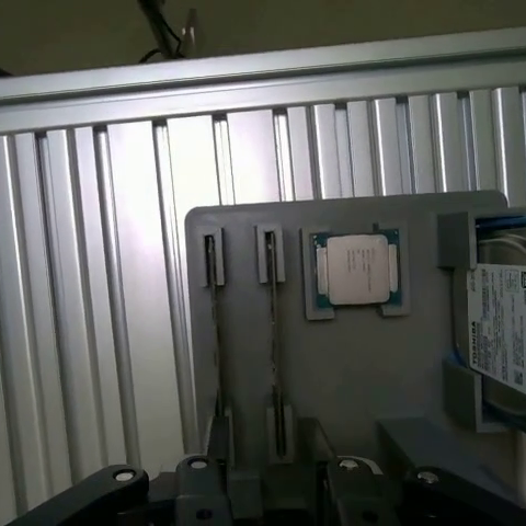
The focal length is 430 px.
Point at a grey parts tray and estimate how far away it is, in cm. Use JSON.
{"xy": [358, 366], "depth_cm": 27.8}
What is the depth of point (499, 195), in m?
0.275
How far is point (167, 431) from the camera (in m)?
0.293
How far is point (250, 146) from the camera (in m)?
0.285
